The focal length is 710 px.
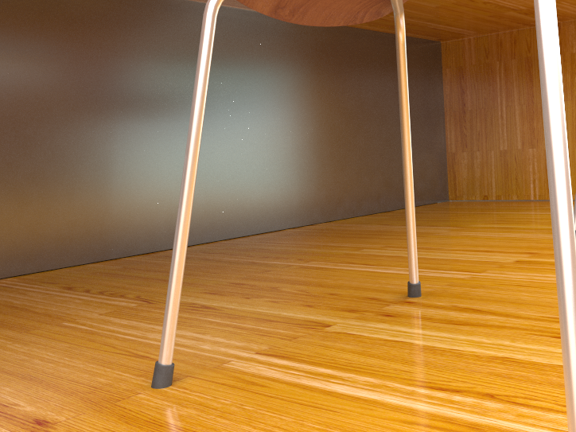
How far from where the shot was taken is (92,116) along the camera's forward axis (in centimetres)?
141

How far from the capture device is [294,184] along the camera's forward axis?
1.87 metres

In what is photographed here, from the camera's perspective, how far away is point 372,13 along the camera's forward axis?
2.63ft

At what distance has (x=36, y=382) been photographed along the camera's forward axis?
2.14 feet

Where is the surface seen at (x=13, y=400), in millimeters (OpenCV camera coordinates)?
(-229, 154, 605)

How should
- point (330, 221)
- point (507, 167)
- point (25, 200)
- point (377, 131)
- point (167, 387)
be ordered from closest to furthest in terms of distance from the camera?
point (167, 387)
point (25, 200)
point (330, 221)
point (377, 131)
point (507, 167)

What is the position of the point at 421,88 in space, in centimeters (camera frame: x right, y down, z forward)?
(45, -43, 233)

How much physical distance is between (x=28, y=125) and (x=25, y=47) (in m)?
0.14

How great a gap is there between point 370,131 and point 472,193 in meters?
0.51

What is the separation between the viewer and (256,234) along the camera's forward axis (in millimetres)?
1777

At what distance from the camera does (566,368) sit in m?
0.38

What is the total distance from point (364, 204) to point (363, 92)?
336 millimetres

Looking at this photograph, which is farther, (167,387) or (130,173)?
(130,173)

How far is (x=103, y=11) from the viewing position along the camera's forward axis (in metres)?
1.43

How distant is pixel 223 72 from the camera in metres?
1.67

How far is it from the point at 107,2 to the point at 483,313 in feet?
3.36

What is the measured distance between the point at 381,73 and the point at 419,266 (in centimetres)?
114

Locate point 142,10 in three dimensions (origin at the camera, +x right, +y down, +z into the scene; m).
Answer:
(-0.31, -0.44, 1.50)

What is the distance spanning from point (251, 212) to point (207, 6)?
45.7 inches

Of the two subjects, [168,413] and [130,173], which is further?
[130,173]

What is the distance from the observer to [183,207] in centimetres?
61

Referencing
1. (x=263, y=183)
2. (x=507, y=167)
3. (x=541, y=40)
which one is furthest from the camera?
(x=507, y=167)

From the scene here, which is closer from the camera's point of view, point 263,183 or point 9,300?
point 9,300
